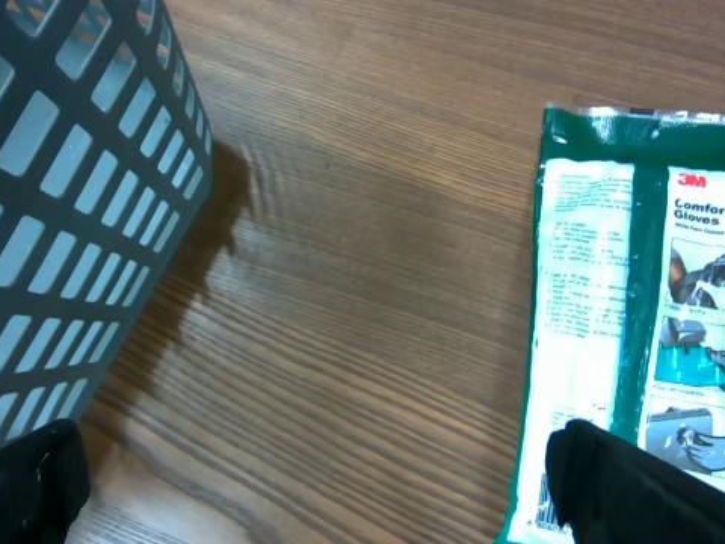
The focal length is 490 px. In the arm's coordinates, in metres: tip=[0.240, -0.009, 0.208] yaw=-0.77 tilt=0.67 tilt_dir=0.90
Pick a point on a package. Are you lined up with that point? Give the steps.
Package: at (653, 188)
Going straight down, the gripper lands at: (350, 400)
Offset right in the picture ~ 0.189 m
Offset up in the picture ~ 0.130 m
Picture right, in the arm's axes = (cos(yaw), sin(yaw)) = (cos(-0.77), sin(-0.77)) = (0.718, -0.696)
Picture up, in the arm's axes = (-sin(yaw), cos(yaw)) = (0.696, 0.718)
Move = offset right * picture right + offset up * picture up = 0.189 * (0.718, -0.696) + 0.130 * (0.696, 0.718) = (0.226, -0.038) m
New position = tip + move = (0.240, -0.009) + (0.226, -0.038) = (0.466, -0.047) m
Distance to move = sqrt(0.226**2 + (-0.038)**2) = 0.229 m
Lined up (within 0.02 m)? 0.229 >= 0.02, so no
